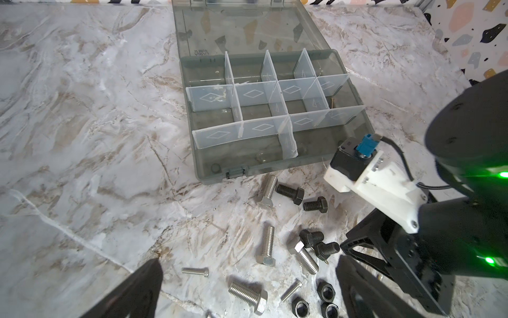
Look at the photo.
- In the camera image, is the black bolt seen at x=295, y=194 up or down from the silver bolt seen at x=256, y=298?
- up
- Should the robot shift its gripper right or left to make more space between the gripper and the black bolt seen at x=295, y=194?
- left
